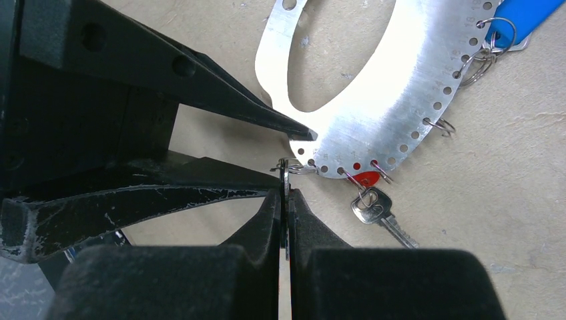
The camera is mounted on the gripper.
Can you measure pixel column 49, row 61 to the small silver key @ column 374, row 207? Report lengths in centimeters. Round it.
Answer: 18cm
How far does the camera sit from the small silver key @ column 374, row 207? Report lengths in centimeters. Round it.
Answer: That's 19cm.
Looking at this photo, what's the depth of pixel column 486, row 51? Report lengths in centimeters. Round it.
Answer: Pixel column 486, row 51 sits about 16cm away.
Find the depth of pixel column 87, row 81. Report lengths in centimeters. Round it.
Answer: Roughly 10cm.
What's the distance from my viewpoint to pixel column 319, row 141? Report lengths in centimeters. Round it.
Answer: Its depth is about 18cm.
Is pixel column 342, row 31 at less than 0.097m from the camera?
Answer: no
